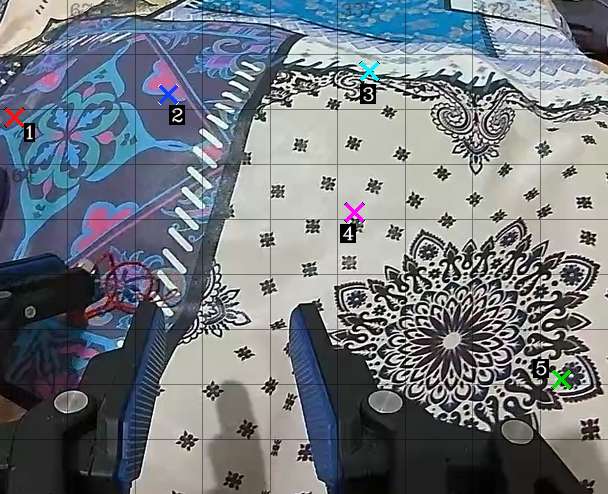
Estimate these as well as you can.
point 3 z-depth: 9 inches
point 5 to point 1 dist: 12 inches
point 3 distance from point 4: 4 inches
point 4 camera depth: 8 inches
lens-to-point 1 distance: 9 inches
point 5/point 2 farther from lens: point 2
